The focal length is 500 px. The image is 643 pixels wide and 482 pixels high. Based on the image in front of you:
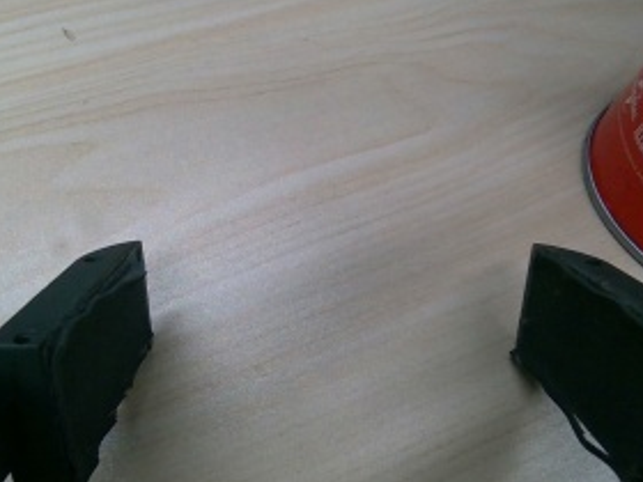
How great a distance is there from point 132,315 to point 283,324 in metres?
0.035

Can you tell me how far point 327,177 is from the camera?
0.124 metres

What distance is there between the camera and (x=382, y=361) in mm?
103

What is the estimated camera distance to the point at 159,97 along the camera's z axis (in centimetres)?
13.5

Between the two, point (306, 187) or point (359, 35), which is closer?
point (306, 187)

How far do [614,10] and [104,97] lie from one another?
0.514 ft

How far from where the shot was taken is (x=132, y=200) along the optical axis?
118 millimetres

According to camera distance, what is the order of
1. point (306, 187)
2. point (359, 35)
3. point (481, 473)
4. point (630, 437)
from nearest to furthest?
point (630, 437) → point (481, 473) → point (306, 187) → point (359, 35)

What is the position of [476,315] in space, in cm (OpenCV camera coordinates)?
(3.3, 1.6, 10.9)

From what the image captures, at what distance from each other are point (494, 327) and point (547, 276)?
2.7 cm

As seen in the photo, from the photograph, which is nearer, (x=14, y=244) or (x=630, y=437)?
(x=630, y=437)

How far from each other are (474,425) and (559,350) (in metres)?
0.026

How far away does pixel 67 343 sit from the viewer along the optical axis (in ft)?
0.197

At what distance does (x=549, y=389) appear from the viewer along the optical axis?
84 millimetres

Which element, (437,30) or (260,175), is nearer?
(260,175)

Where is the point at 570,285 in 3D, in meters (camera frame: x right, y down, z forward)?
(0.038, 0.007, 0.079)

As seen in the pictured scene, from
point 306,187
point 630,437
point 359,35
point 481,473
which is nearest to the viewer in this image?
point 630,437

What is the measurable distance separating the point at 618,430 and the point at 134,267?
0.252 feet

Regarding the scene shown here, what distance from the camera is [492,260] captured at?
4.55 inches

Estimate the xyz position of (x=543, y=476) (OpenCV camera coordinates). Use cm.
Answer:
(4.1, 4.4, 9.4)

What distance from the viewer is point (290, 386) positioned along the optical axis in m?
0.099

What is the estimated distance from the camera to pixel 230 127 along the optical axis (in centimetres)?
13.1

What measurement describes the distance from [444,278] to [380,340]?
0.069 feet
